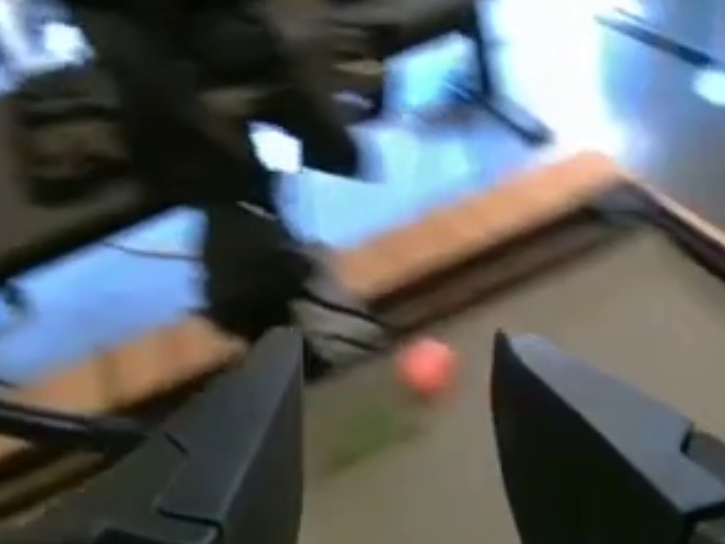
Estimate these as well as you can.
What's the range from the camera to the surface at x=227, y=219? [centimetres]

63.5

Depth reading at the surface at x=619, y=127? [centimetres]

253.3

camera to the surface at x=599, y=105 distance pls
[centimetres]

267.1

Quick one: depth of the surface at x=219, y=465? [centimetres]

6.7

